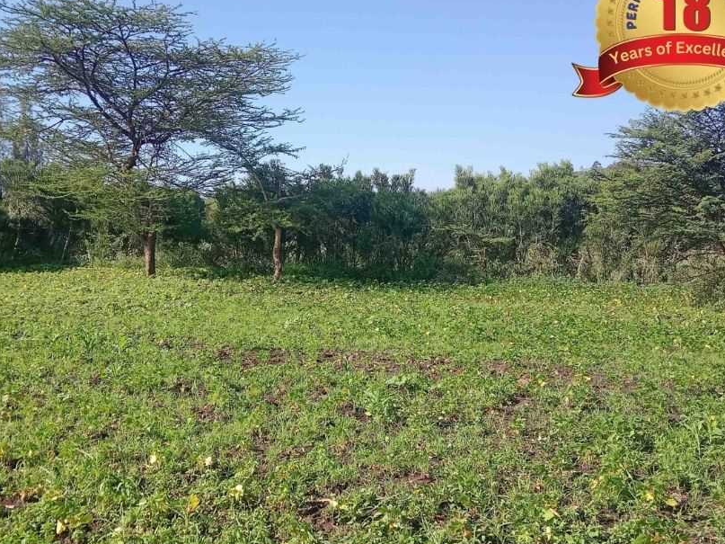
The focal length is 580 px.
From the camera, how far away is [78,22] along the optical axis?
11.2 m

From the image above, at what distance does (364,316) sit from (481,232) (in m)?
6.73

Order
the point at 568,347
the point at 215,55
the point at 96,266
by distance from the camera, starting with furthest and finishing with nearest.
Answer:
the point at 96,266 > the point at 215,55 > the point at 568,347

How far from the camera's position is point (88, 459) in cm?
346

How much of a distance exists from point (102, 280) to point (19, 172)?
249 inches

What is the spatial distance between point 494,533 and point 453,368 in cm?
291

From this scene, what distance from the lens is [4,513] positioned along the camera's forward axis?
9.51 ft

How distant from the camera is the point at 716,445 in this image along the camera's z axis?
3.73m

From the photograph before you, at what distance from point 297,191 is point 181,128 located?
9.51ft

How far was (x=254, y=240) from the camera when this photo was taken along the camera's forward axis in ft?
48.8

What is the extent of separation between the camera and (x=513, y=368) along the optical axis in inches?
219

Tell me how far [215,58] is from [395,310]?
7.27 meters

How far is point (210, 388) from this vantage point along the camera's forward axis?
4.83 m

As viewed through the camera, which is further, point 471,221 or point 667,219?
point 471,221

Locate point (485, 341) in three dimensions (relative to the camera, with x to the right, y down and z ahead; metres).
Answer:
(1.44, 0.81, 6.76)

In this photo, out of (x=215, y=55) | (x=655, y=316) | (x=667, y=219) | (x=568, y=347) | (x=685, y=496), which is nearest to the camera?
(x=685, y=496)

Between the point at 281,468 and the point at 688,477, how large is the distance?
2347mm

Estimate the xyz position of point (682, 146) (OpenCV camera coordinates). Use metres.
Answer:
(4.98, -1.95, 9.13)

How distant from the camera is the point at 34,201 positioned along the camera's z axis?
615 inches

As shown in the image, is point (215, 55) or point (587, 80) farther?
point (215, 55)

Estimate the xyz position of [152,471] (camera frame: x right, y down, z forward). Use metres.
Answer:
(-1.23, 1.17, 3.32)

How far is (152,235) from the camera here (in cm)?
1293

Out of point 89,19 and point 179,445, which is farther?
point 89,19
